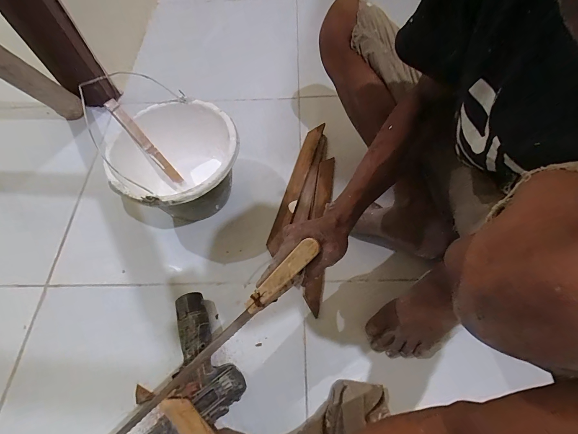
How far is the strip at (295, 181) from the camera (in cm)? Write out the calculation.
Endpoints: (319, 124), (271, 255)
Actual span ≈ 30.8 cm
Apparent span = sqrt((319 - 271)^2 + (255 - 124)^2) = 140 px
Focal length ≈ 300 px
Depth = focal length * actual span / apparent span = 300 * 30.8 / 140 = 66.0 cm
